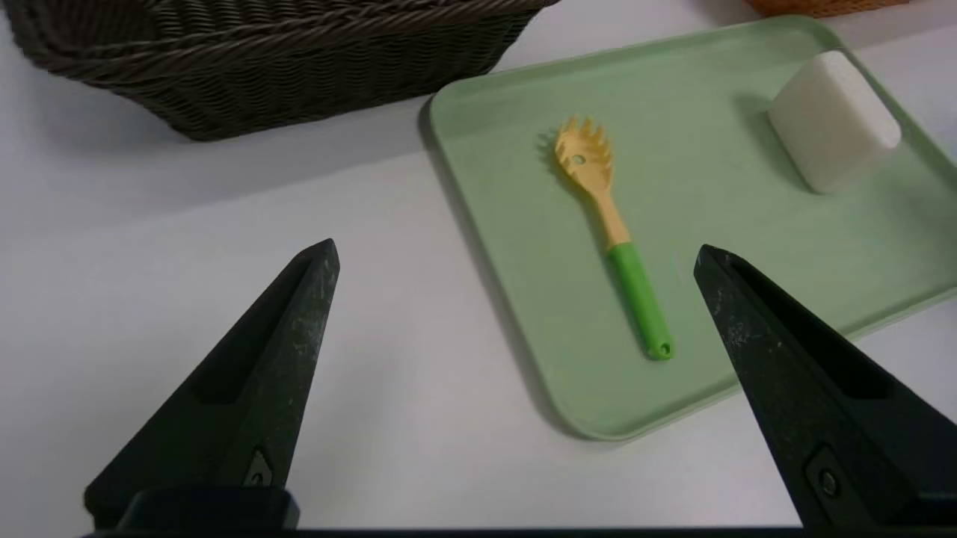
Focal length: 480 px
**In the wrist camera image, does the dark basket at 237,66 need to be moved right or left to be at the soap?**
Right

**To get to the green tray at 855,247, does the dark basket at 237,66 need to travel up or down in the frame?**
Down

**To get the soap over to the green handle, would it have to go right or left in the image?**
Left

